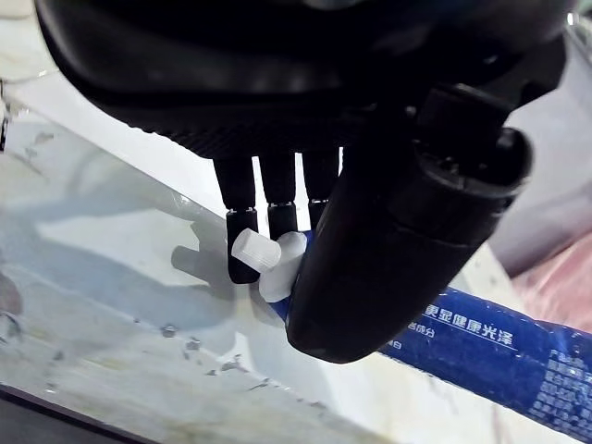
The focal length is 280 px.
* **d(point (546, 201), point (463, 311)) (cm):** 65
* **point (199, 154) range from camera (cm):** 8
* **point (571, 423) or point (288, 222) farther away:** point (288, 222)
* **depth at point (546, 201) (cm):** 58
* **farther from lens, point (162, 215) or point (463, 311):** point (162, 215)
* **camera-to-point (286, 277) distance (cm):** 10
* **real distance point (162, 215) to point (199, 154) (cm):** 7
